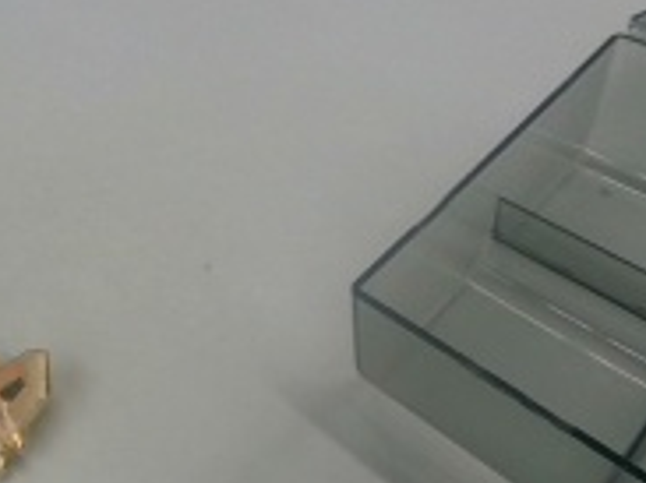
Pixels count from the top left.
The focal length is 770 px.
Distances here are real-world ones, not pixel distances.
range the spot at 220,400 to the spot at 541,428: 8 centimeters
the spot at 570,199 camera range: 24 centimeters
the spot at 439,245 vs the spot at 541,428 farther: the spot at 439,245
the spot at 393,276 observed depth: 18 centimeters
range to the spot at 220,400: 20 centimeters
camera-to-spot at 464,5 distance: 32 centimeters
